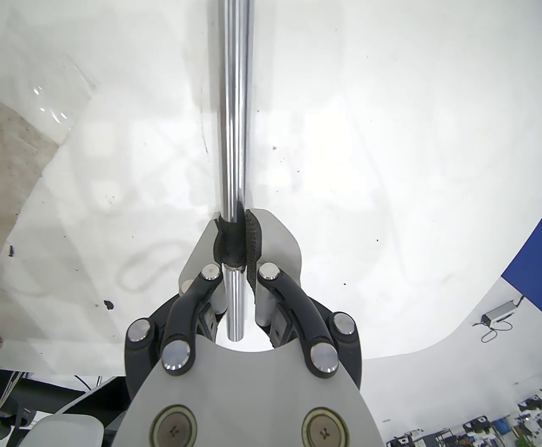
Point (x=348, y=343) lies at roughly 66 millimeters from the camera.
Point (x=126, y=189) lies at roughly 119 millimeters from the camera.
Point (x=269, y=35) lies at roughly 86 millimeters from the camera.
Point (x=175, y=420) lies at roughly 46 millimeters from the camera.
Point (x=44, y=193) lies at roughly 116 millimeters from the camera.
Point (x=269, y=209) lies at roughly 132 millimeters from the camera.
